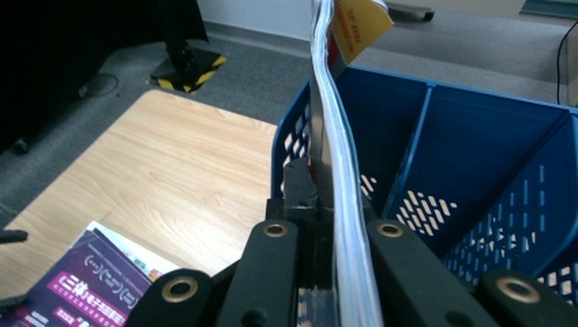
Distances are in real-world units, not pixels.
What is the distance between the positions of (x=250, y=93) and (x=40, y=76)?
971 millimetres

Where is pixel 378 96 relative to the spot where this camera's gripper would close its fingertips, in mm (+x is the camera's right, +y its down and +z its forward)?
(61, -59, 117)

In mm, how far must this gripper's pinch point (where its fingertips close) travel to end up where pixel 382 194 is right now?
241

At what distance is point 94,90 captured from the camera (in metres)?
1.663

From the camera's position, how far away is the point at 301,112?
0.725 feet

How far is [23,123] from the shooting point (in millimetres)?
1367

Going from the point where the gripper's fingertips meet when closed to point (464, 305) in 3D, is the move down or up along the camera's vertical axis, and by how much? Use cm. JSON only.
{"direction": "down", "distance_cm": 1.7}

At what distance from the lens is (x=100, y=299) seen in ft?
1.236

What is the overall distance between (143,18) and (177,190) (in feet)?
5.090

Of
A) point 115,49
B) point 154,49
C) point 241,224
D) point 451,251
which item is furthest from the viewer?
point 154,49

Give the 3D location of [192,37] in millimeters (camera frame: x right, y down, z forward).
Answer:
(-512, -676, 1585)

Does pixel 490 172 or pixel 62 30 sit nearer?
pixel 490 172

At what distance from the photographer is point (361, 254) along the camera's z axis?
60mm

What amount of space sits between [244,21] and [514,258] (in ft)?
5.843

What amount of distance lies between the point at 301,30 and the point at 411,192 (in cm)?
146.8

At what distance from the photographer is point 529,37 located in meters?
1.549

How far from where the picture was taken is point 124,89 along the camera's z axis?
5.395 feet

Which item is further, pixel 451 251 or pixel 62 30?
pixel 62 30

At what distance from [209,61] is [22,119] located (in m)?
0.922

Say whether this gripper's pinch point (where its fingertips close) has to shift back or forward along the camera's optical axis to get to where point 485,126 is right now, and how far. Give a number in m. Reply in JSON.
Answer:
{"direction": "forward", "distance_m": 0.099}

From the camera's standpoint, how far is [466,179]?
261mm

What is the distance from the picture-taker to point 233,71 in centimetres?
163.9

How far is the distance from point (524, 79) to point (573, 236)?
163.5 centimetres

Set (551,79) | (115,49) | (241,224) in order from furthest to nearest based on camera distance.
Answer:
1. (115,49)
2. (551,79)
3. (241,224)

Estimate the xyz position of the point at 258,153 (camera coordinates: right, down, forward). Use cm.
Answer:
(-5.3, -1.7, 52.9)

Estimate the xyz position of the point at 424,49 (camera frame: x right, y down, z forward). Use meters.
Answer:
(0.733, -0.609, 1.581)

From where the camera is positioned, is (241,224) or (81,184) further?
(81,184)
